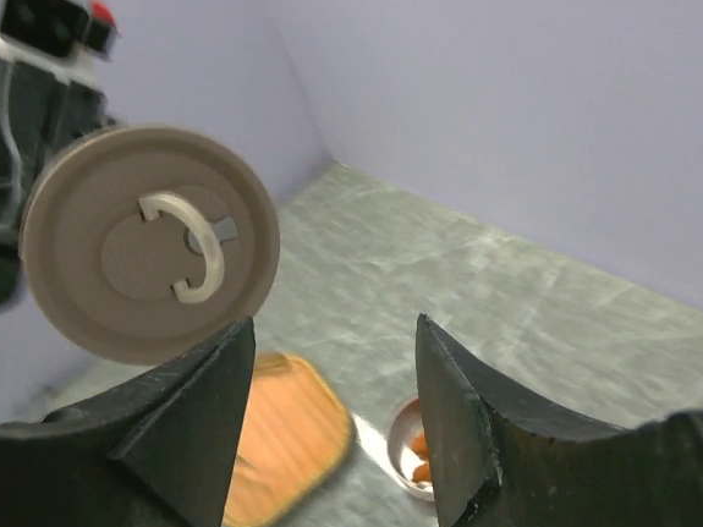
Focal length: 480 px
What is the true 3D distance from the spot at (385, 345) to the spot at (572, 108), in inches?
I'd say 14.6 in.

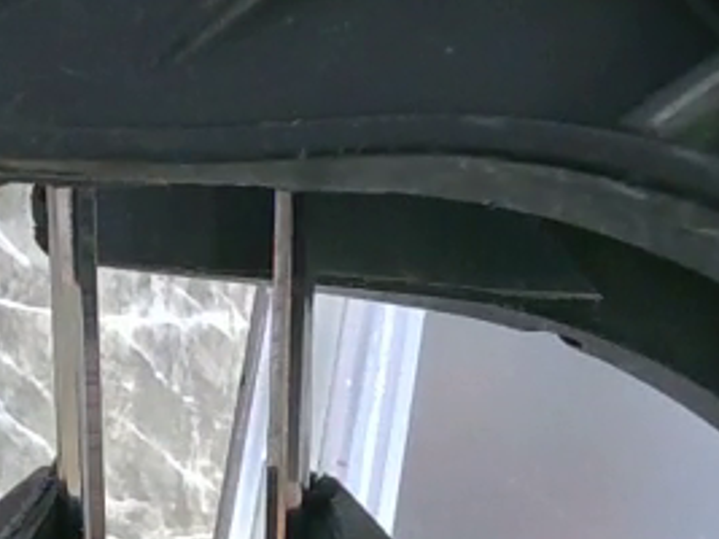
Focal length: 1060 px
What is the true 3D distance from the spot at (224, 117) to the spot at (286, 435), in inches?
I'd say 1.7 in.

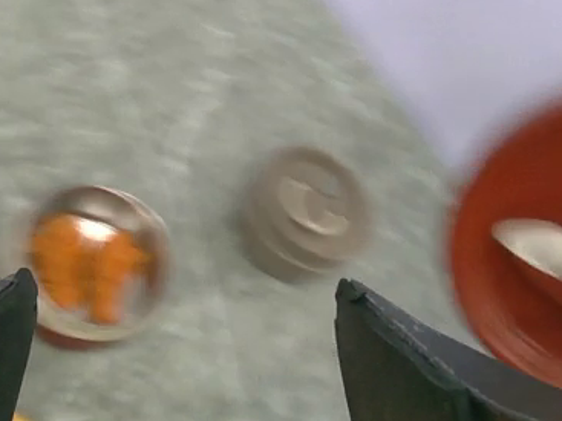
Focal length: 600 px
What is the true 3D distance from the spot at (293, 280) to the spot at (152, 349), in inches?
I'd say 6.1 in.

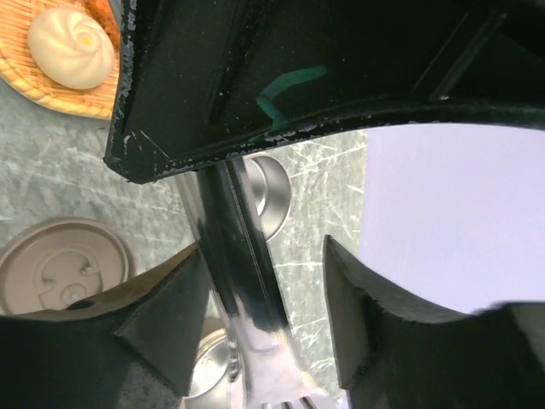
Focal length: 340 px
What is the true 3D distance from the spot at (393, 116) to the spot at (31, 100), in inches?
I'd say 11.6 in.

